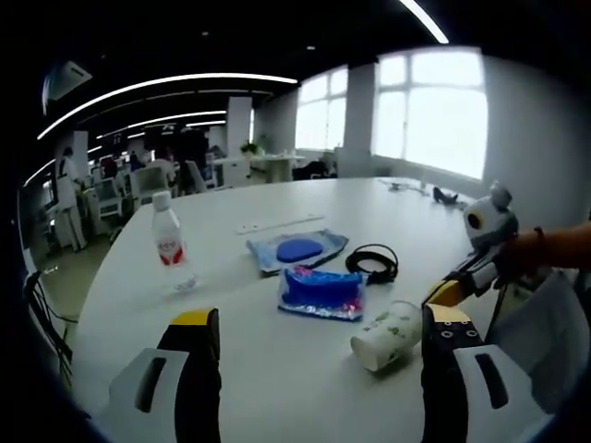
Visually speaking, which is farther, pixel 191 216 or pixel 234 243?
pixel 191 216

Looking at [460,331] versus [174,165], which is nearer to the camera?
[460,331]

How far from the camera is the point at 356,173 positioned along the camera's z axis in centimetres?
166.0

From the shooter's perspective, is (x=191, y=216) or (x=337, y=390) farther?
(x=191, y=216)

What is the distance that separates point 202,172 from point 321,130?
2.53m

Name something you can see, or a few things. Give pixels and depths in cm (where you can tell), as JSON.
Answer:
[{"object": "white table", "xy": [277, 369], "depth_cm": 18.6}, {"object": "blue wipes pack", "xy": [319, 291], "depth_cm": 29.6}, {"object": "paper cup", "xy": [386, 335], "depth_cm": 17.0}, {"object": "coiled black cable", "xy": [372, 264]}, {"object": "water bottle", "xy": [167, 242]}]

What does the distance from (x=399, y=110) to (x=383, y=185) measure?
1.79 metres

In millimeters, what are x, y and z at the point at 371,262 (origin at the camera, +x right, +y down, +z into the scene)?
(127, 79, 416)

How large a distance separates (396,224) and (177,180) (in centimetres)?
273.4

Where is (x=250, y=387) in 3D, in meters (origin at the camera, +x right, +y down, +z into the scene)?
(-0.072, 0.182, 0.157)

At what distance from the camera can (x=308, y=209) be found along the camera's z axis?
71.3 cm

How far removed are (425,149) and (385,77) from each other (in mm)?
1322

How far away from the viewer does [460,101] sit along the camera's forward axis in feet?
4.82

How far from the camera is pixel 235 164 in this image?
288.5cm

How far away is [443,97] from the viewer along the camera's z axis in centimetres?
163.4

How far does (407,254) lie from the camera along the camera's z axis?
0.45 m

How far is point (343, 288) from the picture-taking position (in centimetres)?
29.3

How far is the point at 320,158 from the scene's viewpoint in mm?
3251
